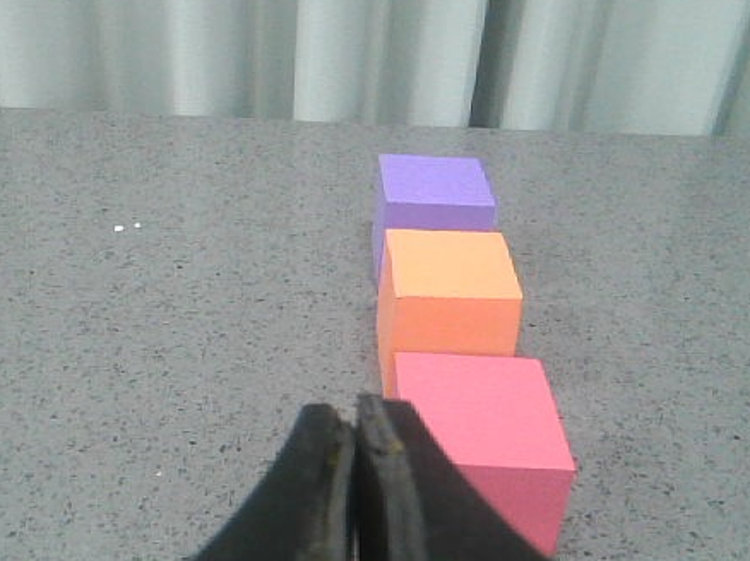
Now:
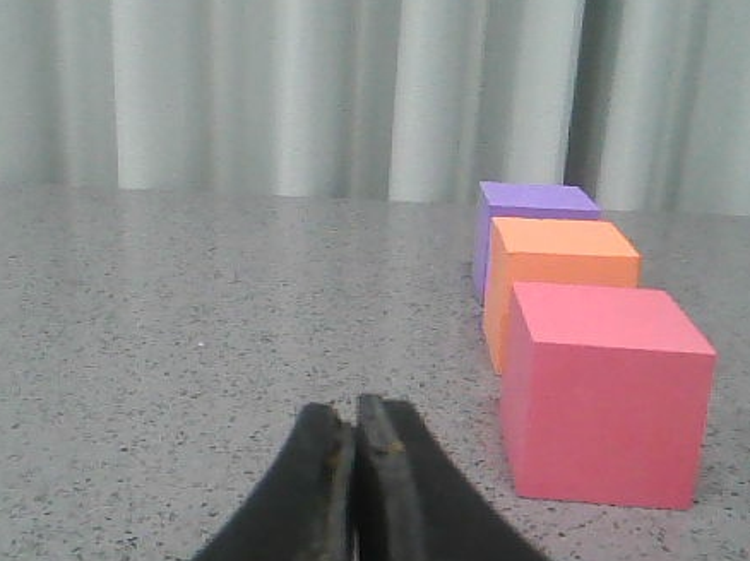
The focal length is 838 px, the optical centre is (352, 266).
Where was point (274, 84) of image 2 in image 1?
out of view
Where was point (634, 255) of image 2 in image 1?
[519, 296]
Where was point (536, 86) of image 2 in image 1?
[448, 0]
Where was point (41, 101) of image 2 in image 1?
out of view
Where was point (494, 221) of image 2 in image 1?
[387, 235]
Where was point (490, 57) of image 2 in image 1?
out of view
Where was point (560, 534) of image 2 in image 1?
out of view
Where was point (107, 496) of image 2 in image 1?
out of view
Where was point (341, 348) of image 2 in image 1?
[235, 366]
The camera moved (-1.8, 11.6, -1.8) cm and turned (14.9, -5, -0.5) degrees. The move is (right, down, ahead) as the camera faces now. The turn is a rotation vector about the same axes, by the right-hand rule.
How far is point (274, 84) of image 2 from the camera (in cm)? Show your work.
Same point in image 1: out of view, so can't triangulate
Depth: about 69.7 cm
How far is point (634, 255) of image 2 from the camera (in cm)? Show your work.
Same point in image 1: (519, 296)
Lens distortion: small
Corrected for the turn = (519, 296) rotated by (-14.9, 5, 0.5) degrees = (605, 527)
Shift in y = 527 - 255 = 272 px
Pixels from centre = 527 - 266 = 261 px
Depth = (focal length * move down - pixels from centre * move ahead) / shift = (838 * 11.6 - 261 * (-1.8)) / 272 = (9720.8 - (-469.8)) / 272 = 10190.6 / 272 = 37.5 cm
